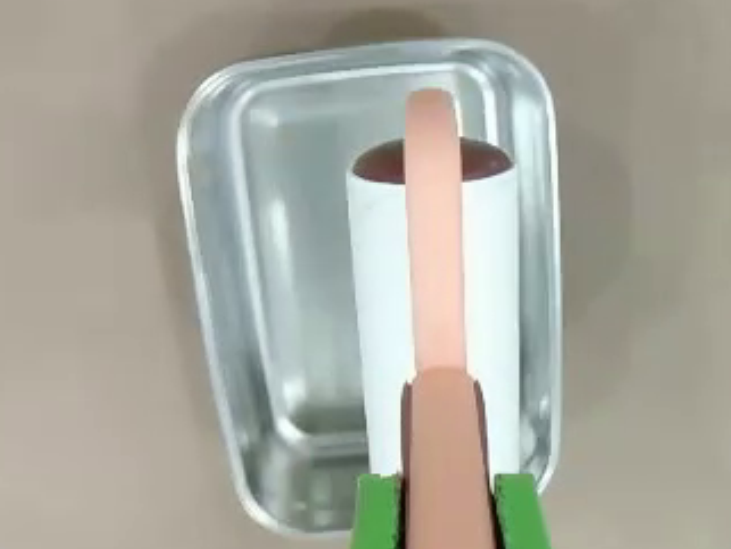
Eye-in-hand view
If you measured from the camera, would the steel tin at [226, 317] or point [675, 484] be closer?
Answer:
steel tin at [226, 317]
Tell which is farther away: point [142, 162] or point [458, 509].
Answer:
point [142, 162]
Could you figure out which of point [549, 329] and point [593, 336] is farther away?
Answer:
point [593, 336]
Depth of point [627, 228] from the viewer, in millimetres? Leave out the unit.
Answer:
340
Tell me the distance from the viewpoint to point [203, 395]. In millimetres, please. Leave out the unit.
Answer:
359
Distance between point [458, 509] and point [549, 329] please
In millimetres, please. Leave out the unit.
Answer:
175
